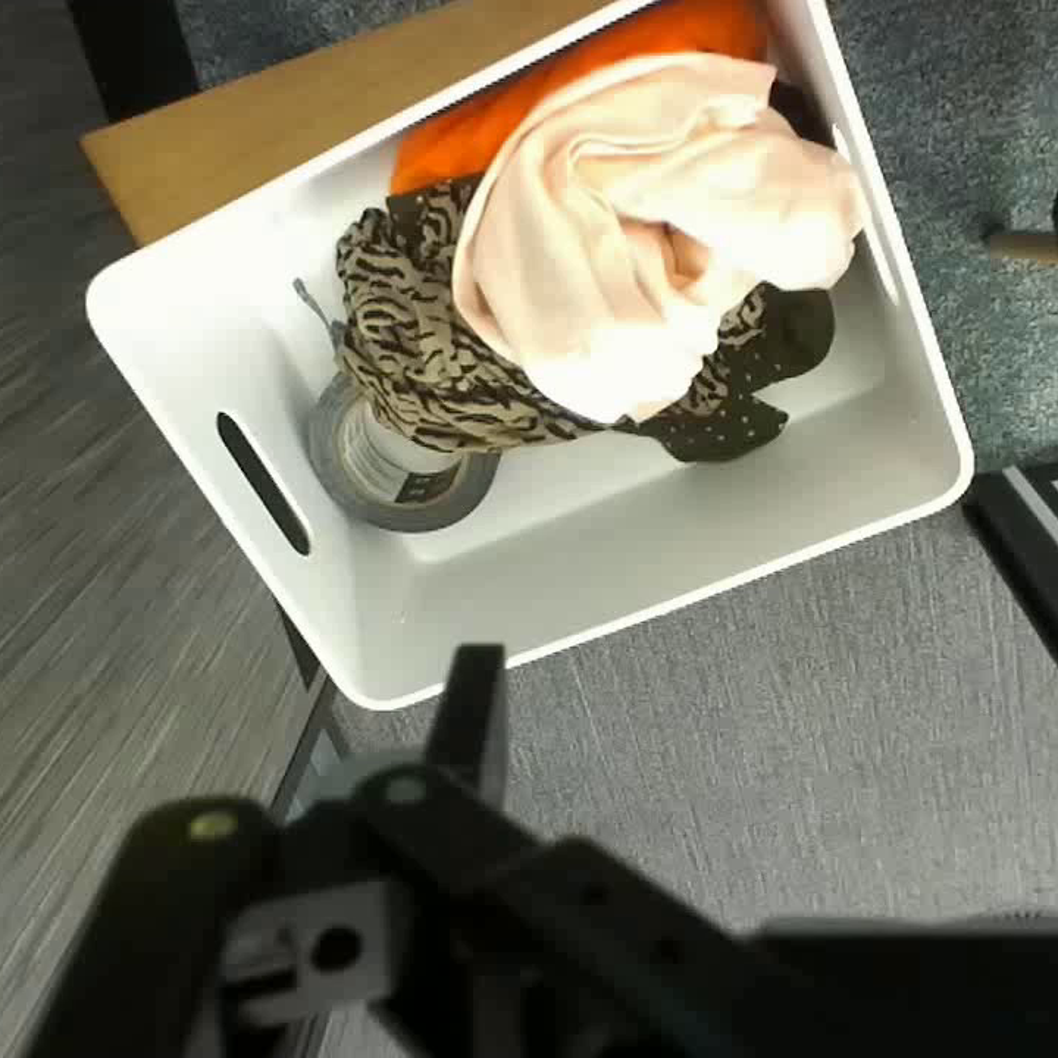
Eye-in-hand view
Q: So in this shot, is the white bin near (613, 534) right or left of the tiger-print cloth near (450, 394)?
A: right
Q: Relative to the peach cloth near (659, 200), is the tiger-print cloth near (450, 394) on the left or the right in the image?
A: left
Q: Would a person carrying the orange cloth near (450, 144) over to the peach cloth near (659, 200) have to move it toward the right or the left side of the photo?
A: right
Q: Does the peach cloth near (659, 200) measure more than 12 centimeters in width?
A: yes
Q: Quick one: in the image, is the orange cloth near (450, 144) down or up from the tiger-print cloth near (450, 394)?
A: up
